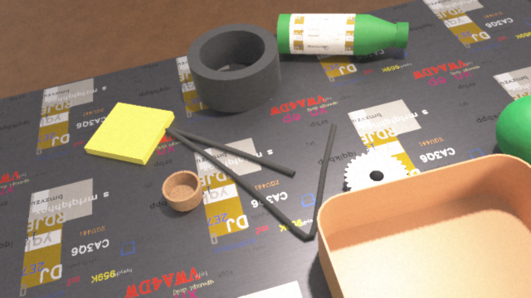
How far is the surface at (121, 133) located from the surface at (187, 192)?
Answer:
approx. 11.6 centimetres
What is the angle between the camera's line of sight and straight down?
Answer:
approx. 42°
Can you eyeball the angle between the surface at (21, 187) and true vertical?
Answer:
approx. 90°
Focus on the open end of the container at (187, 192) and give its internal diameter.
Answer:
approx. 3.2 centimetres
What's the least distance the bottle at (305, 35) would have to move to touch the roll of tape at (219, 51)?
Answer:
approx. 0.9 centimetres
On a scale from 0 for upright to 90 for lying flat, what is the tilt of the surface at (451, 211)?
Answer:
approx. 90°
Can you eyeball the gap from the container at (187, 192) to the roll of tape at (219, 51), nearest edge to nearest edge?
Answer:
approx. 10.2 centimetres
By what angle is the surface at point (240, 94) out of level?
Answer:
approx. 90°
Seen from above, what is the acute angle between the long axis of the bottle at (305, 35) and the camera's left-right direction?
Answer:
approx. 10°
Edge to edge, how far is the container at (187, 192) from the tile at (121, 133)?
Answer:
approx. 4.8 centimetres
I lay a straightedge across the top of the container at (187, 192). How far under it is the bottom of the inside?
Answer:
approx. 1.5 centimetres
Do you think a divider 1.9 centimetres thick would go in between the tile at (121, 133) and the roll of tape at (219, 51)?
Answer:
yes
